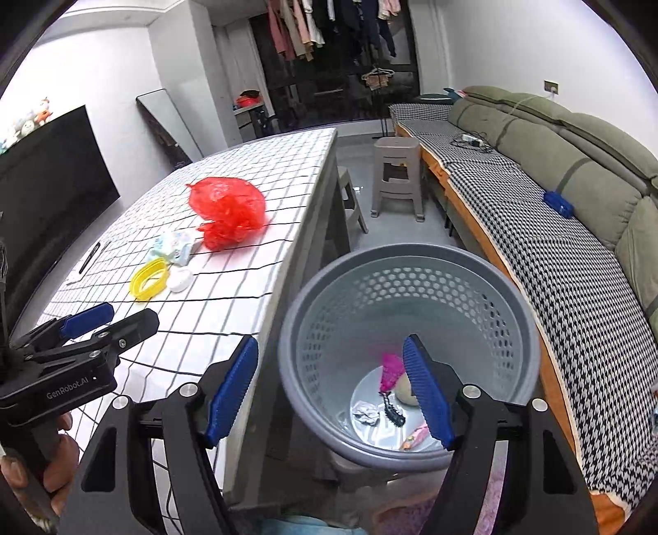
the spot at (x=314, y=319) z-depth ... 29.4 centimeters
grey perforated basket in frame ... 1
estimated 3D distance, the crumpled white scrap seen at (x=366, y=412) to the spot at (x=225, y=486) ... 31.2 centimeters
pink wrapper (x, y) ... (x=415, y=438)
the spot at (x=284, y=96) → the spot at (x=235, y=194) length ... 369.9 centimeters
